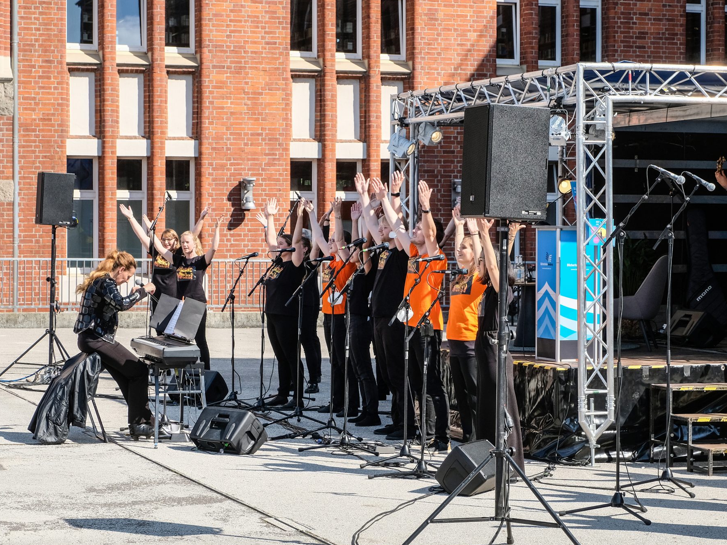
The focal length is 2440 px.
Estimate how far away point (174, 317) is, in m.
20.344
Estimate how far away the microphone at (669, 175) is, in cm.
1664.1
